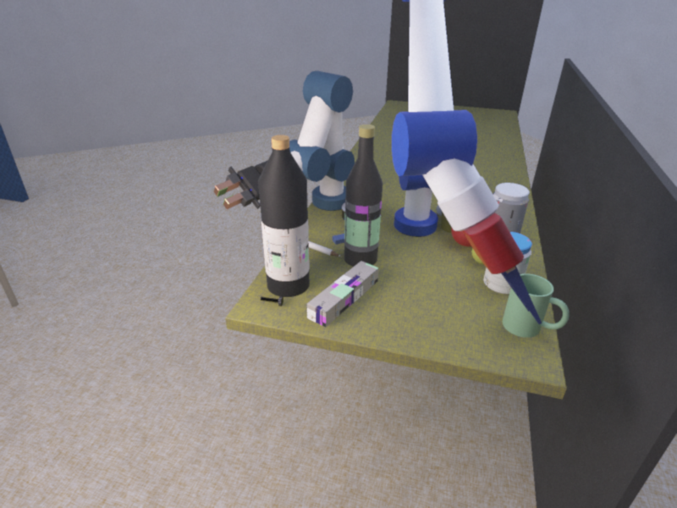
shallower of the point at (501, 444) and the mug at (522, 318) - The mug at (522, 318).
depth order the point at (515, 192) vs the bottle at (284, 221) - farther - The point at (515, 192).
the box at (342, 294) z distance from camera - 873 mm.
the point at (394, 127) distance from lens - 625 mm.
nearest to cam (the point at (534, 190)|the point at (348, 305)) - The point at (348, 305).
